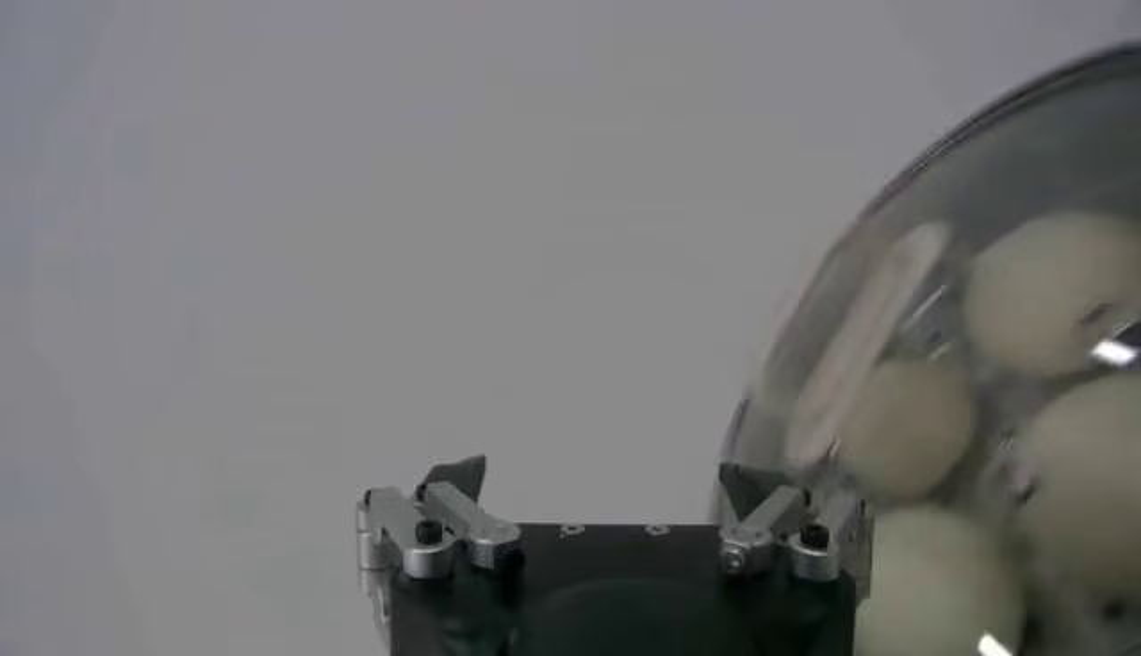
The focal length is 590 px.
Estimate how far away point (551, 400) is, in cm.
53.2
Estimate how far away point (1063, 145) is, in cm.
29.1
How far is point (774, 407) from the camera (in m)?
0.374
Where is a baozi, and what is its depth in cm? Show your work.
Position in the image: (913, 428)
Endpoints: (881, 498), (936, 362)
Apparent size = sqrt((936 - 881)^2 + (498 - 362)^2) = 147 px
Actual size: about 7.7 cm
Distance from the camera = focal length * actual size / apparent size = 590 * 7.7 / 147 = 30.9 cm
